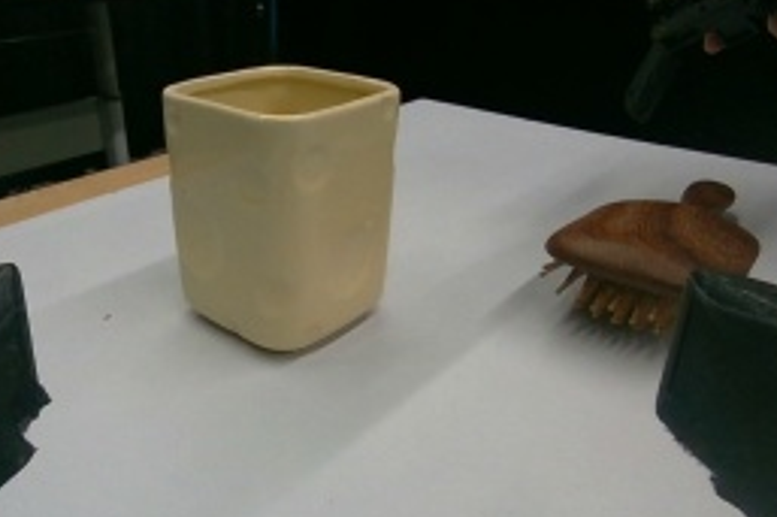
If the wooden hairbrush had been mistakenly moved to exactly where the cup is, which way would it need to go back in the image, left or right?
Right

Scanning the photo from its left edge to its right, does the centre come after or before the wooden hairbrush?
Before

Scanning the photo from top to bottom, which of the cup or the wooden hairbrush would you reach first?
The cup

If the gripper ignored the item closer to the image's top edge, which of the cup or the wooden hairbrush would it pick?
The wooden hairbrush

